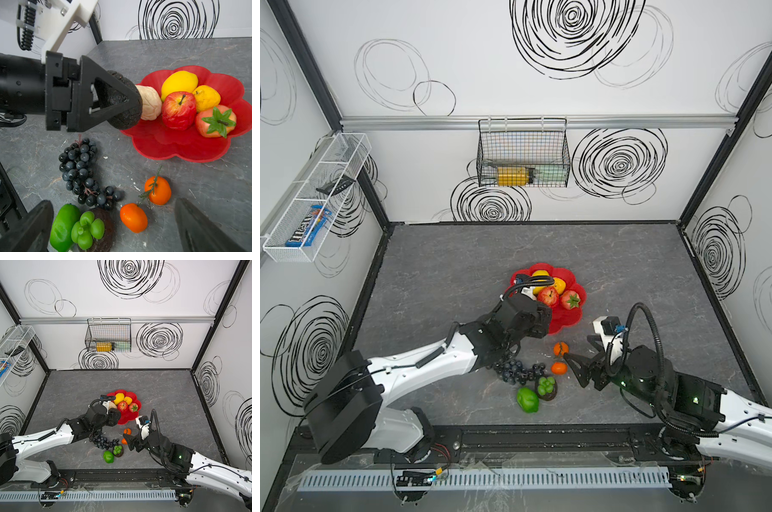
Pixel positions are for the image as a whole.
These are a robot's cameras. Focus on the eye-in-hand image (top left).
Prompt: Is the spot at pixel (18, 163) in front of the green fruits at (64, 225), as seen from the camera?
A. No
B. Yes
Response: A. No

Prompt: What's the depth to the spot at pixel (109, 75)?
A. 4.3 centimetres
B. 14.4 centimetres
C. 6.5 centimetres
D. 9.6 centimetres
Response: B. 14.4 centimetres

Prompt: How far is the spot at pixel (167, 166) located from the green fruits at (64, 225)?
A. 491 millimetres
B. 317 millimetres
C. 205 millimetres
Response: C. 205 millimetres

